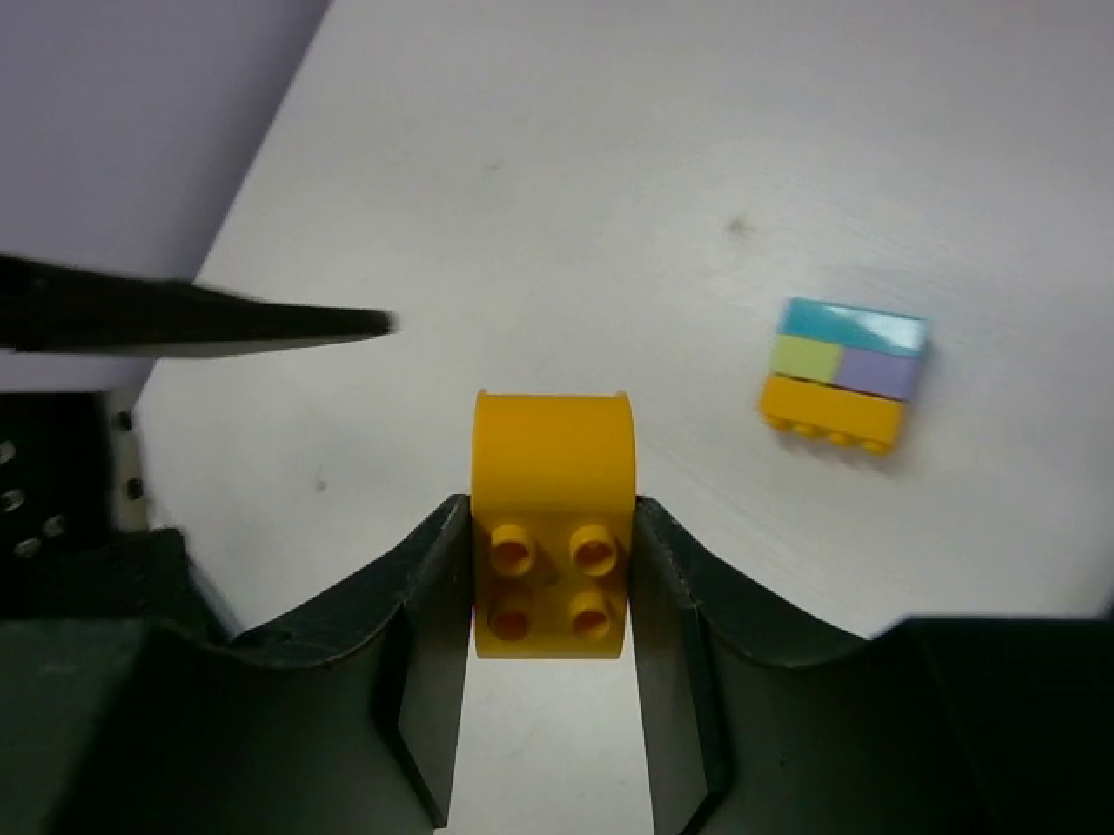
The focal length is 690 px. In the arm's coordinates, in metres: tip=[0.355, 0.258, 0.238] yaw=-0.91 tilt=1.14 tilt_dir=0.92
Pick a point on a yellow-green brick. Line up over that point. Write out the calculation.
Yellow-green brick: pixel (803, 357)
Spot straight below the gripper: (551, 510)
Gap right in the picture ≈ 0.022 m
Gap up in the picture ≈ 0.085 m
Picture right, in the arm's axes = (cos(yaw), sin(yaw)) = (cos(-0.91), sin(-0.91)) = (0.614, -0.790)
Picture up, in the arm's axes = (-sin(yaw), cos(yaw)) = (0.790, 0.614)
Move = gap right · picture right + gap up · picture up = 0.022 · (0.614, -0.790) + 0.085 · (0.790, 0.614) = (0.081, 0.035) m
Target = tip + move = (0.355, 0.258) + (0.081, 0.035) = (0.436, 0.293) m
Distance to move = √(0.081² + 0.035²) = 0.088 m
Lined up before the move (within 0.02 m)? 0.088 ≥ 0.02, so no
